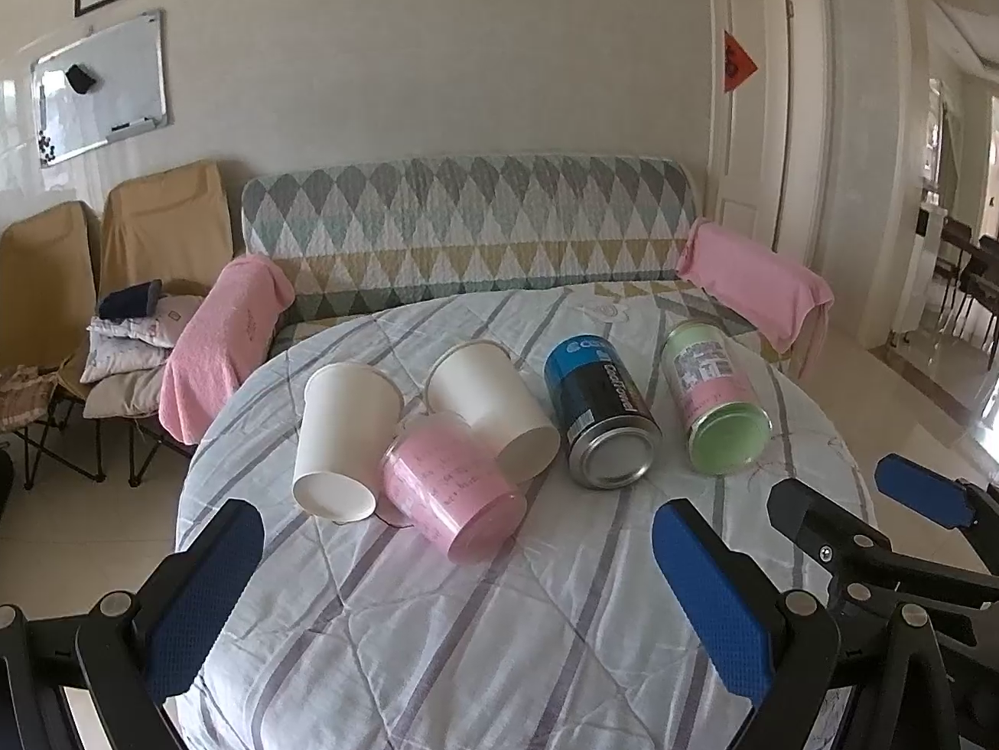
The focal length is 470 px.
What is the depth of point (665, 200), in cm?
147.6
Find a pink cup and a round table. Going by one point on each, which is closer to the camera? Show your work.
Pink cup: at (454, 487), depth: about 23.7 cm
Round table: at (466, 667), depth: about 19.3 cm
Depths: 19.3 < 23.7
Closer to the camera: round table
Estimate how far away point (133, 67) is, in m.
1.05
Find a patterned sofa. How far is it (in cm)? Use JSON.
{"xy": [466, 231], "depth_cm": 138.8}
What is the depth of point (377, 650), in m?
0.20
